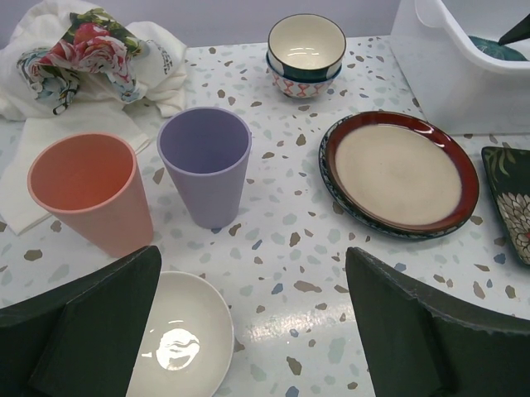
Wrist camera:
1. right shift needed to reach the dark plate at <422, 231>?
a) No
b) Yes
b
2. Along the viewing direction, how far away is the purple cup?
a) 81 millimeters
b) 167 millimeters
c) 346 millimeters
c
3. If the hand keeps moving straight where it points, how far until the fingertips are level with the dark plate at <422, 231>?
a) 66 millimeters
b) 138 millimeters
b
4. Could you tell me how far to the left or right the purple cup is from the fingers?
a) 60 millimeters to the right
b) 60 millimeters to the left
b
